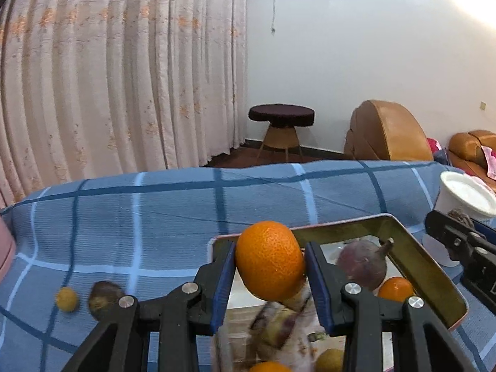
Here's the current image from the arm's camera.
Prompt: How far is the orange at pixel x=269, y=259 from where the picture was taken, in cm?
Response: Roughly 10.1 cm from the viewpoint.

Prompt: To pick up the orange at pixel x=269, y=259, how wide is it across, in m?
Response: About 0.034 m, judging by the image.

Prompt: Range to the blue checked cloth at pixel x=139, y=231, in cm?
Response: The blue checked cloth at pixel x=139, y=231 sits about 22.0 cm away.

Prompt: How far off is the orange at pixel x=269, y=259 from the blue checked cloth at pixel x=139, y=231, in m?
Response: Roughly 0.194 m.

